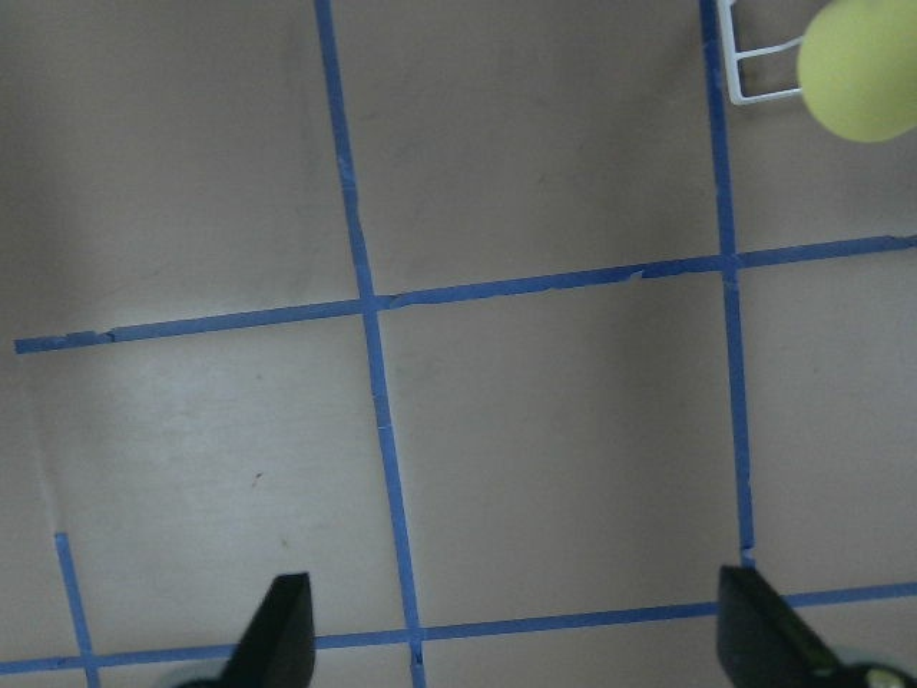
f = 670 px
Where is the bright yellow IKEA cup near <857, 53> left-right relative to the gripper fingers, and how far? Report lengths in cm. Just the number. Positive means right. 17.3
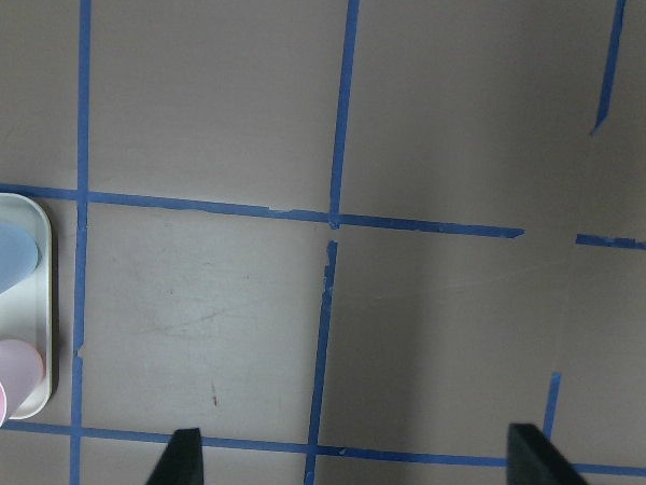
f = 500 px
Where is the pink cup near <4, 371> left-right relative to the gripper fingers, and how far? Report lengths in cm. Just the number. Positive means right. -28.0
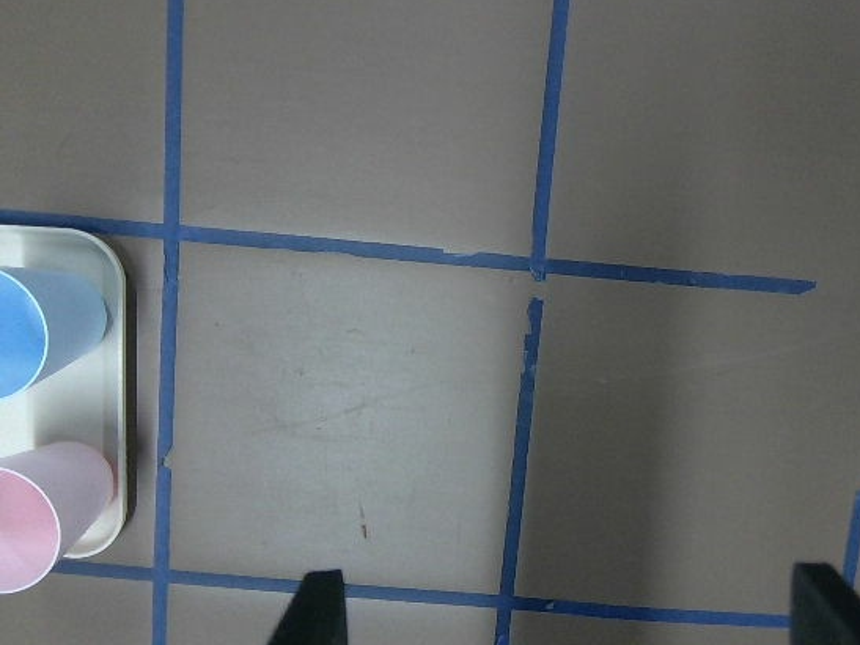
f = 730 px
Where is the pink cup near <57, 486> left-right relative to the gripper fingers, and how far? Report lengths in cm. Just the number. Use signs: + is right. -28.0
